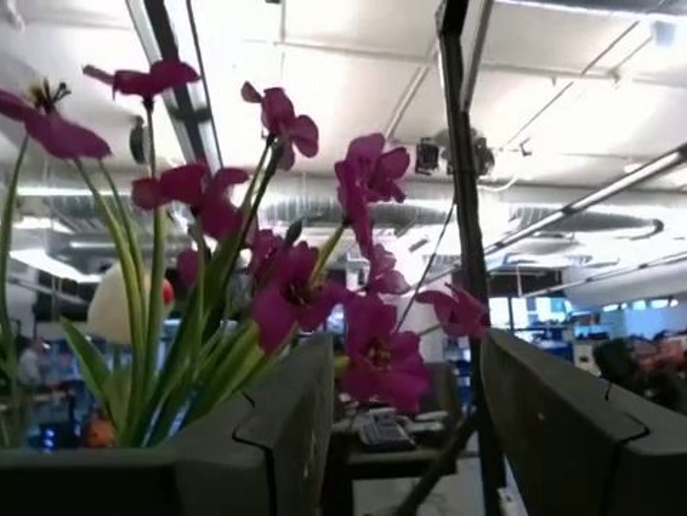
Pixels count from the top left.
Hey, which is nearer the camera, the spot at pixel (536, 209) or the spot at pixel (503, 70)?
the spot at pixel (503, 70)
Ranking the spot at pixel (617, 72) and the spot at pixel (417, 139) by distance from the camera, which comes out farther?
the spot at pixel (417, 139)
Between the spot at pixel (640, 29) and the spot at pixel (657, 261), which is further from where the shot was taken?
the spot at pixel (657, 261)
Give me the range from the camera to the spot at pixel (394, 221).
~5.00 m
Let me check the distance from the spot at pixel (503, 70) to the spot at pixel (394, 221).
~2.08 m
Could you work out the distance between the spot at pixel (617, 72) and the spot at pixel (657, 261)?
~3.12 m
